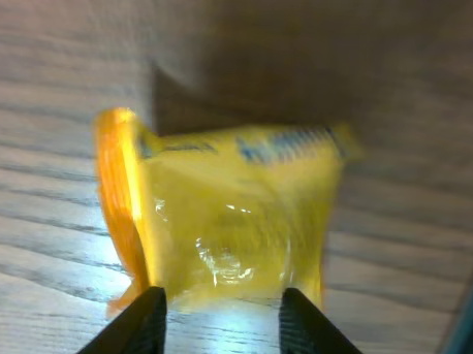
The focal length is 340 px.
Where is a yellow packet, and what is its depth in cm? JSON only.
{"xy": [216, 196], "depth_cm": 11.1}
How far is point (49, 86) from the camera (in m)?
0.110
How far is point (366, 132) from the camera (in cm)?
10.9
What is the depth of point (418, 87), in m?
0.103
